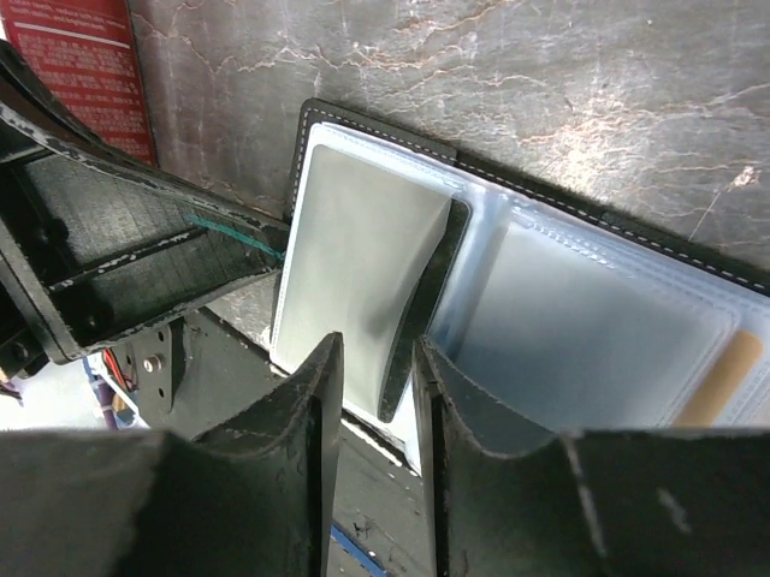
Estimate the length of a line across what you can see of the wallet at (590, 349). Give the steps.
True size ≈ 14.0 cm
Edge pixels: (289, 240), (762, 411)
Apparent size = √((762 − 289)² + (411 − 240)²) = 503 px
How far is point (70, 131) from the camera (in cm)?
15.3
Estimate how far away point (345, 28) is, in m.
0.152
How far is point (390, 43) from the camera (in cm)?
14.3
